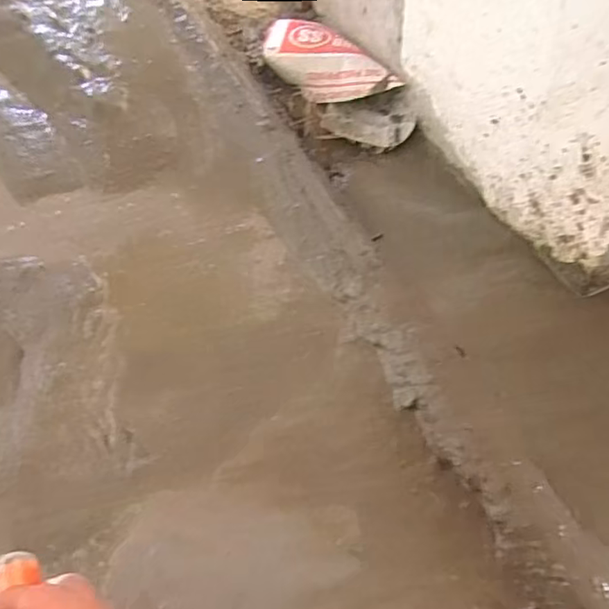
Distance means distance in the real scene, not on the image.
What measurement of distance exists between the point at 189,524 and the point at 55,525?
125mm

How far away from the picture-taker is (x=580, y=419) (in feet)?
1.991

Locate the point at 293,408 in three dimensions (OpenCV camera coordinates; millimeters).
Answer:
(-12, 112, 602)

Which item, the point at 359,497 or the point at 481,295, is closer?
the point at 359,497

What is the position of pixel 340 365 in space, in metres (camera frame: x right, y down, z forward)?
(0.041, 0.070, 0.630)

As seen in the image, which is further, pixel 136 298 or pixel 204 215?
pixel 204 215

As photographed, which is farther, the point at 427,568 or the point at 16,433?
the point at 16,433

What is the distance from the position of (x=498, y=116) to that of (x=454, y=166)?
12.6cm

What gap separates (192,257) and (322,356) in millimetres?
212

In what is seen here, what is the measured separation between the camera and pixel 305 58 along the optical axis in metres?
0.911

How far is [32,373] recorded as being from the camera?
626 mm

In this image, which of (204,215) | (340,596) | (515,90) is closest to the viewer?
(340,596)

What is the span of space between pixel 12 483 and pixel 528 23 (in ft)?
2.373

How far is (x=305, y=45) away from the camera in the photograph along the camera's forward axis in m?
0.920

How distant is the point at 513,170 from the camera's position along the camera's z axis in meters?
0.718

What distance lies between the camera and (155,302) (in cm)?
66.8

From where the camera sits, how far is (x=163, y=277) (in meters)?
0.688

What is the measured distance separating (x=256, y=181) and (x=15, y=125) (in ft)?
1.253

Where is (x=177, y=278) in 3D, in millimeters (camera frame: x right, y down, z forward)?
(-157, -32, 689)

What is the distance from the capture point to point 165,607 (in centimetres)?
50.4

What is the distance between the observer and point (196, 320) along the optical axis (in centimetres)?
66.2

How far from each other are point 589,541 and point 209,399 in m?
0.399

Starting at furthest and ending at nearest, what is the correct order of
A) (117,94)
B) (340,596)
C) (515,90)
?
(117,94) > (515,90) > (340,596)
